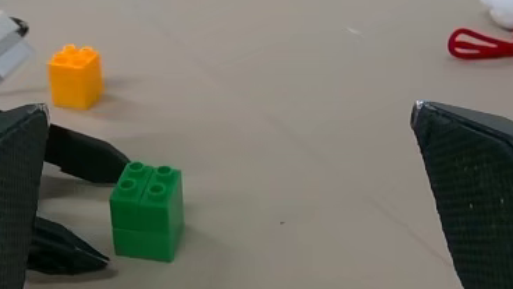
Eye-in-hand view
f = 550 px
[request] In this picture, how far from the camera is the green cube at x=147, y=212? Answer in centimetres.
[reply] 27.1 centimetres.
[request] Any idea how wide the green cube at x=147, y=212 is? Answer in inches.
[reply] 1.5 inches.
